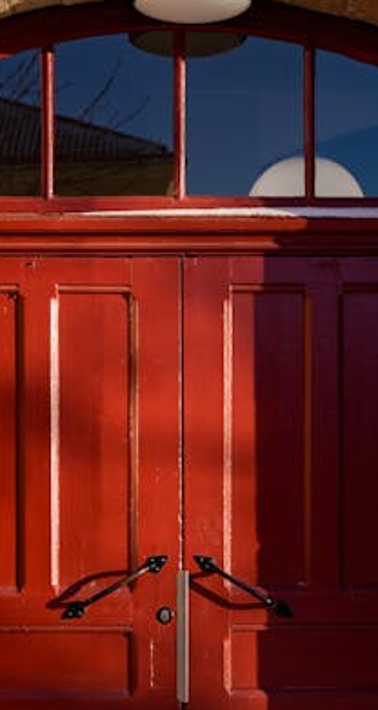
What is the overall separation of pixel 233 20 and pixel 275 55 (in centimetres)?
17

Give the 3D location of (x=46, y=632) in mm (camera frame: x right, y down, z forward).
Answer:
(-450, 876, 4380)

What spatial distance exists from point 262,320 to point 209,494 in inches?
22.8

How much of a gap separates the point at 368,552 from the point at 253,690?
22.4 inches

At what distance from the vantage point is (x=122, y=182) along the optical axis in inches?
178

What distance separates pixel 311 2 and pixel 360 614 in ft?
6.34

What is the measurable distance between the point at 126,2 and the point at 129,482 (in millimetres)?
1524

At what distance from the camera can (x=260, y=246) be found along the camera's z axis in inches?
177

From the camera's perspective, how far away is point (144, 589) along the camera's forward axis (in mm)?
4404

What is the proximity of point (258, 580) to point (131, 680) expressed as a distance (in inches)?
20.2

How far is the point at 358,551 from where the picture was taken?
14.6 feet

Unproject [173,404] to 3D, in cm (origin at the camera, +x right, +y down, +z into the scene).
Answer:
(-5, 16, 446)

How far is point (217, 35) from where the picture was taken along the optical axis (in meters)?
4.61

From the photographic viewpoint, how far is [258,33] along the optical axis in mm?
4622

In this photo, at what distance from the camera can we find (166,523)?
4425 millimetres

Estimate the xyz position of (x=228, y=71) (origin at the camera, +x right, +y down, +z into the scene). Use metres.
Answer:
(0.12, -0.90, 4.59)

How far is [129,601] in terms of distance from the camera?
14.4ft

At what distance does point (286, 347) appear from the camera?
4490mm
